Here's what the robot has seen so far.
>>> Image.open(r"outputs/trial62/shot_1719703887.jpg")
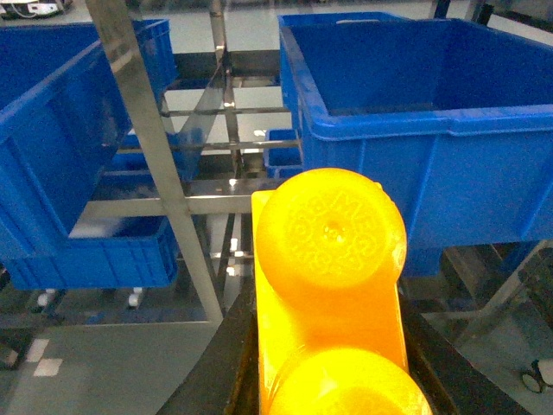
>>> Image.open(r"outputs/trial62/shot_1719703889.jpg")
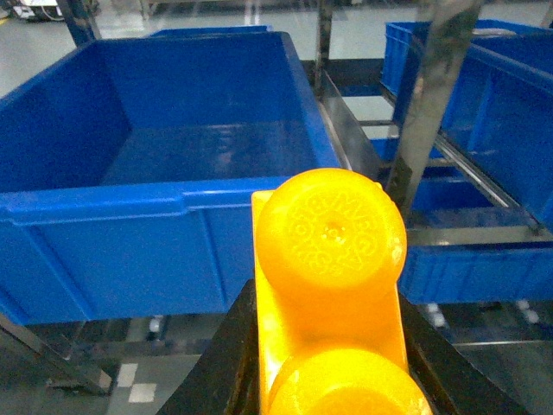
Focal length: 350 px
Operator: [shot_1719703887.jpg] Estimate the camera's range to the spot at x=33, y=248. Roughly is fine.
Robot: Roughly 0.40 m
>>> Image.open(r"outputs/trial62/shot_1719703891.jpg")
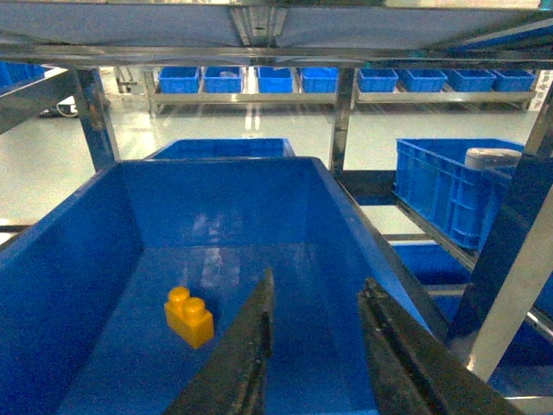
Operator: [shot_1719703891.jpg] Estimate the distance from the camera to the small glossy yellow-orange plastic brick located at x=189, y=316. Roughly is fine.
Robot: Roughly 0.42 m
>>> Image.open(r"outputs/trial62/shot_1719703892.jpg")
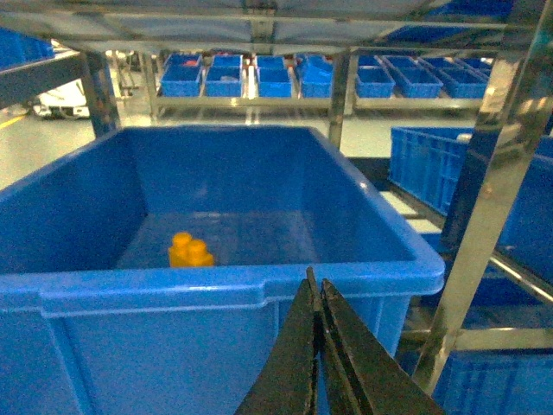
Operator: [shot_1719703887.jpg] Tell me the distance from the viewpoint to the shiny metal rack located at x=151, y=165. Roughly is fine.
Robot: Roughly 0.47 m
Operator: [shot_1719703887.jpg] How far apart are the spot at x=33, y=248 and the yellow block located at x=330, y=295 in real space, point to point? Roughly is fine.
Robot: Roughly 0.45 m
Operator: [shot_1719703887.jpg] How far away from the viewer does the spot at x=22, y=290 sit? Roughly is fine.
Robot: Roughly 0.93 m
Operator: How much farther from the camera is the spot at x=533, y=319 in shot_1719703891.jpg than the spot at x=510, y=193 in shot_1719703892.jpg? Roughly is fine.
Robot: 0.22 m
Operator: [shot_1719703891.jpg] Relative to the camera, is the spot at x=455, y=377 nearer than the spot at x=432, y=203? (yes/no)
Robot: Yes
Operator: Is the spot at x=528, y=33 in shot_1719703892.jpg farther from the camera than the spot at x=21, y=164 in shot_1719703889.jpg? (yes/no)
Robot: No
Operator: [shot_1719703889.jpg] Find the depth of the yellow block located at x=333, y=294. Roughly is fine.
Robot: Roughly 0.06 m
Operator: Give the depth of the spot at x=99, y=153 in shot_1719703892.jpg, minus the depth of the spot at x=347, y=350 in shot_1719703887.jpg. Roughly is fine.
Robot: 0.44 m
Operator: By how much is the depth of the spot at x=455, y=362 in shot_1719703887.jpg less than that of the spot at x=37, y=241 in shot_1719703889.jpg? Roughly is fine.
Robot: 0.21 m
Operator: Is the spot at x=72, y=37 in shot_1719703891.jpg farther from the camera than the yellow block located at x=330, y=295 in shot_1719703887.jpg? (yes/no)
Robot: Yes
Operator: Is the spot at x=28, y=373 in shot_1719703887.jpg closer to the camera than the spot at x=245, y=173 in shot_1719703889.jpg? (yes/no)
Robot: No
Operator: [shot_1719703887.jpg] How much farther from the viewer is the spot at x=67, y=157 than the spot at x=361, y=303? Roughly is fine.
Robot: Roughly 0.40 m
